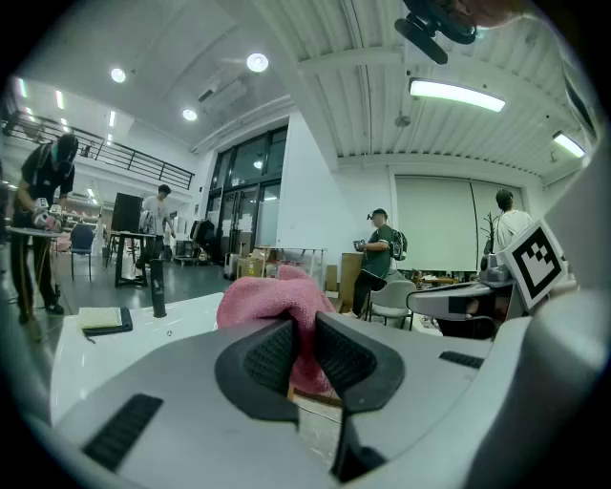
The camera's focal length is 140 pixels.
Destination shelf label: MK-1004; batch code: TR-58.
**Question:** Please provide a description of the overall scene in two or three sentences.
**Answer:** The image is a wide-angle view of a large indoor workspace with white walls, ceiling lights and tall dark-framed glass doors. In the foreground, a gripper with black jaws is positioned over a white table, while several people stand around the room near tables and chairs. A black-and-white square marker is visible on the right side.

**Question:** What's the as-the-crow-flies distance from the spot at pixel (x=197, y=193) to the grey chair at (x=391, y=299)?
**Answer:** The grey chair at (x=391, y=299) lies at a distance from the spot at pixel (x=197, y=193) of about 6.33 metres.

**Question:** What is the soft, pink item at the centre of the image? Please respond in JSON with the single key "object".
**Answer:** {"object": "cloth"}

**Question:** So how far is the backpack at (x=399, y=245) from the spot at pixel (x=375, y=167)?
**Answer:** The segment joining the backpack at (x=399, y=245) and the spot at pixel (x=375, y=167) has a length of 1.77 metres.

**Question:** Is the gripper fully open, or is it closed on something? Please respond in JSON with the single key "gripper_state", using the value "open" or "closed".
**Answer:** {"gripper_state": "closed"}

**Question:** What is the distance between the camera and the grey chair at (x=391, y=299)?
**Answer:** The distance between the lens and the grey chair at (x=391, y=299) is 1.21 metres.

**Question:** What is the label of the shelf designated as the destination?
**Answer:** The destination shelf label is MK-1004.

